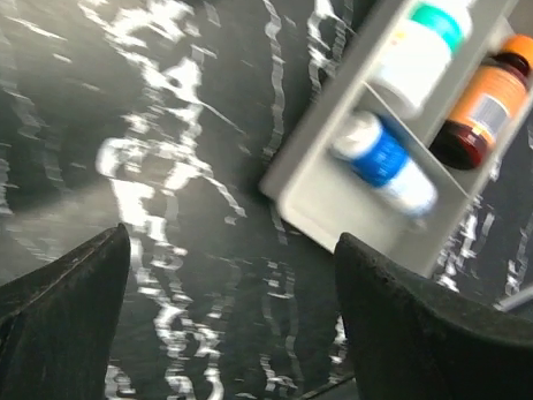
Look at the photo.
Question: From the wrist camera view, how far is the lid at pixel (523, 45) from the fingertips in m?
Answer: Approx. 0.285m.

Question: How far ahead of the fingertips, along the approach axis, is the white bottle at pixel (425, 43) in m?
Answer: Approx. 0.142m.

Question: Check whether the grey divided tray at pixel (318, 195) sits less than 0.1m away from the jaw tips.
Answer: No.

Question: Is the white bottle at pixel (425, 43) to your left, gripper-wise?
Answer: No.

